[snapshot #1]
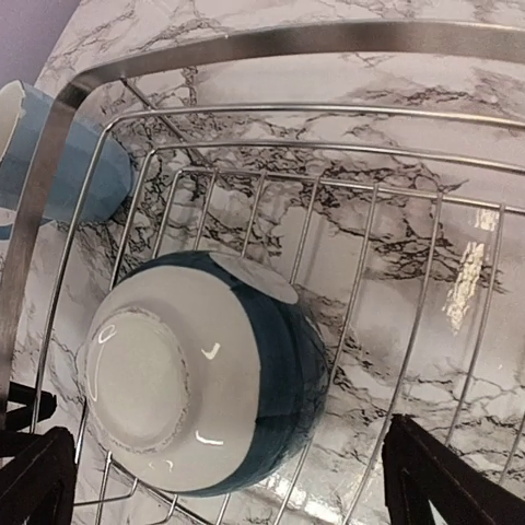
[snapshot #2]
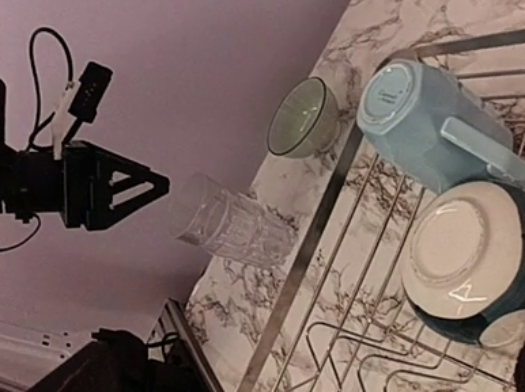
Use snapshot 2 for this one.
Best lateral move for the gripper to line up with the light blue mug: right.
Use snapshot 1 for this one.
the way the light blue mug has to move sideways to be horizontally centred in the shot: right.
